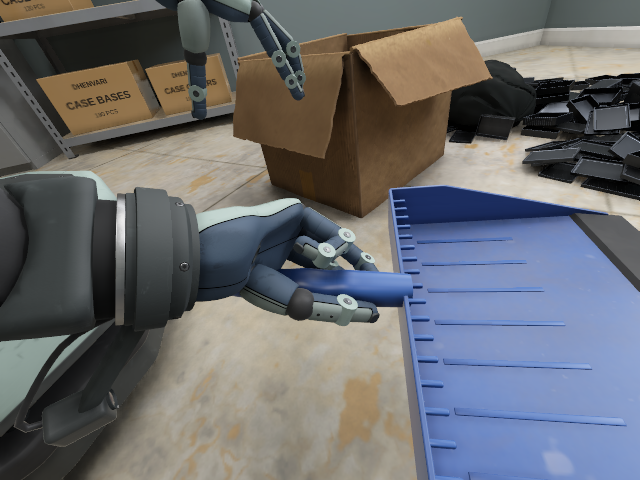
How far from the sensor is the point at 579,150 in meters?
0.670

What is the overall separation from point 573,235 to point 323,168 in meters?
0.498

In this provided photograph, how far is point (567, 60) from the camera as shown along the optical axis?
1608 mm

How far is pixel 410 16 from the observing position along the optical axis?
1835mm

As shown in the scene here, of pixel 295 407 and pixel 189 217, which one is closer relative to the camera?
pixel 189 217

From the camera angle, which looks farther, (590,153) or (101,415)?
(590,153)

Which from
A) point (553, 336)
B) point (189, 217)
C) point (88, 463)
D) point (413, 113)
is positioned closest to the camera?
point (189, 217)

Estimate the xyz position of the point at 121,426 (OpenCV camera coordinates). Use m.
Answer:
(-0.262, 0.246, 0.372)

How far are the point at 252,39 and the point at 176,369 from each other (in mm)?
1925

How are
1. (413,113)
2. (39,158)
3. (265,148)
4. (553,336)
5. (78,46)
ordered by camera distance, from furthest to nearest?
(78,46), (39,158), (265,148), (413,113), (553,336)

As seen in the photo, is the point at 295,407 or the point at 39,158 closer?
the point at 295,407

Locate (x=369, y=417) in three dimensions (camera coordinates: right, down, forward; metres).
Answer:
(0.059, 0.213, 0.338)

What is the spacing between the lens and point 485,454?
0.150m

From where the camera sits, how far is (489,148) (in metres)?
0.864

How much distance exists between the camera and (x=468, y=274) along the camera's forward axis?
24.0 cm

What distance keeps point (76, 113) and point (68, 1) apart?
1.520 feet

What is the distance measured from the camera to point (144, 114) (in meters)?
1.508

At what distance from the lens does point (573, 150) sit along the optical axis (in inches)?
26.70

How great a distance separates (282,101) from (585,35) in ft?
7.902

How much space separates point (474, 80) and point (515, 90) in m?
0.413

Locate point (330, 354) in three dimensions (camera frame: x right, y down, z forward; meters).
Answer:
(0.015, 0.166, 0.409)

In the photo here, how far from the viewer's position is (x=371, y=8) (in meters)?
1.763

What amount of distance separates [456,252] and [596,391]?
12.8 centimetres
